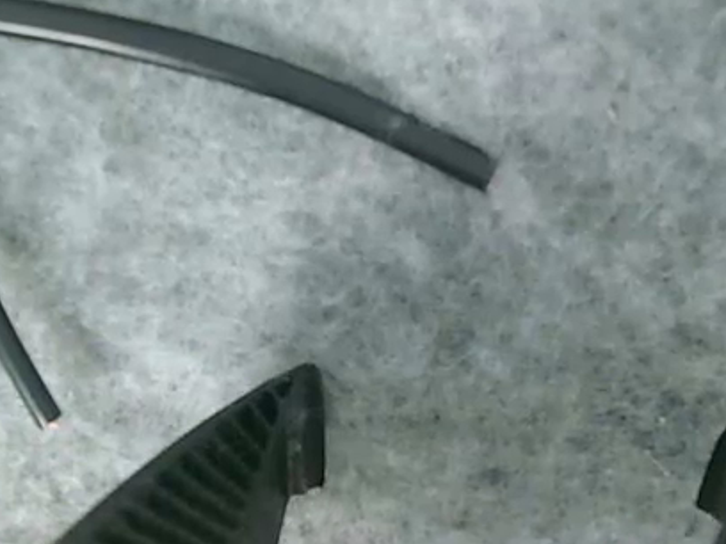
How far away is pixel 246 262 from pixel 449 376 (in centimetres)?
3.5

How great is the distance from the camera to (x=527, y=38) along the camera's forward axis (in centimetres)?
11.1

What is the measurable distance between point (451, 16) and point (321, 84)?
0.021m

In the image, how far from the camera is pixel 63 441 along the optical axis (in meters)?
0.124

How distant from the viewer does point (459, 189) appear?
0.380ft

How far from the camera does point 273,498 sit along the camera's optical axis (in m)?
0.106

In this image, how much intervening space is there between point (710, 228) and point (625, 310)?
1.7 centimetres

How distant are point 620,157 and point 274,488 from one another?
0.067 meters

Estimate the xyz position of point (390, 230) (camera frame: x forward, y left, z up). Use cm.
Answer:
(11.7, -0.4, 0.6)

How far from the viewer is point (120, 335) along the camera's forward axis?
0.393ft

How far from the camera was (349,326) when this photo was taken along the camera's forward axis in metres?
0.120

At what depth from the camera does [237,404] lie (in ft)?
0.366

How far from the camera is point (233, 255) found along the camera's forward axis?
117 mm

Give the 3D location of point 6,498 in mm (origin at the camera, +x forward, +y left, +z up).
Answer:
(125, 54, -35)

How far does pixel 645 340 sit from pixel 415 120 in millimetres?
49

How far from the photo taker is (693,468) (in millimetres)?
125

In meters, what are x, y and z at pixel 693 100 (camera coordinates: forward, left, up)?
(0.113, -0.047, 0.025)

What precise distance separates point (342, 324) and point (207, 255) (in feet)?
0.073
